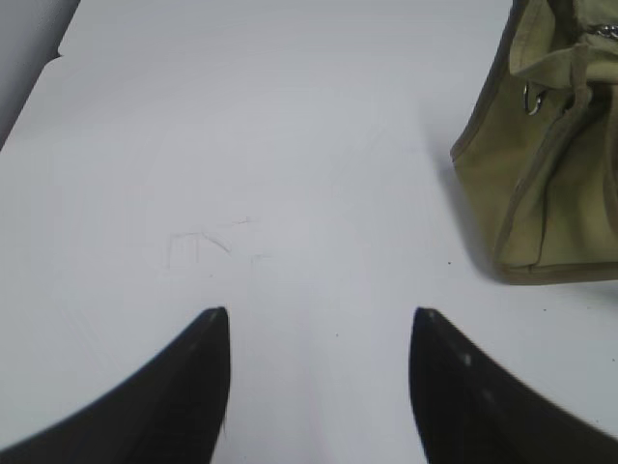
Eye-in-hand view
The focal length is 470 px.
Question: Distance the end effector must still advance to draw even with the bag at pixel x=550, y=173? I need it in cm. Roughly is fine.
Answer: 25 centimeters along the approach axis.

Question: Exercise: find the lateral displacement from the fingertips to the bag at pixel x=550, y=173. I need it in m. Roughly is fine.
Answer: Best guess: 0.17 meters right.

